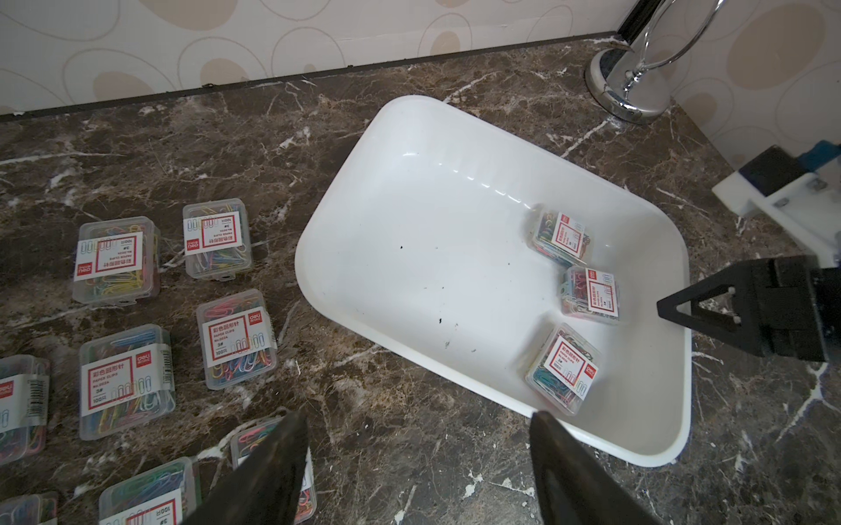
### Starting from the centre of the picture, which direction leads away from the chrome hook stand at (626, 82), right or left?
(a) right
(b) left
b

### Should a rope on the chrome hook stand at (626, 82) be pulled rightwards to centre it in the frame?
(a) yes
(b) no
b

